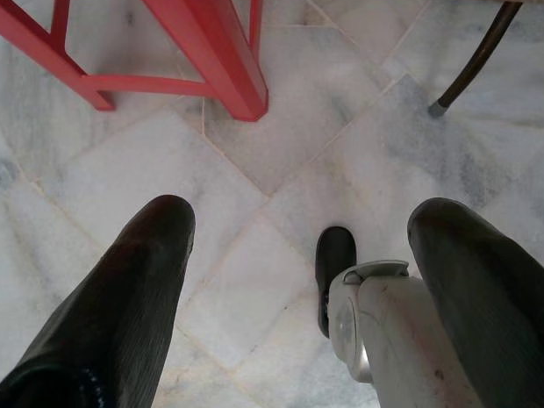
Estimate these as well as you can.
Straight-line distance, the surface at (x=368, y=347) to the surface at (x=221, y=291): 43.1 cm.
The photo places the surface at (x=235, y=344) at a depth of 63.6 cm.
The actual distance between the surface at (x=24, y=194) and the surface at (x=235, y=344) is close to 49.1 cm.
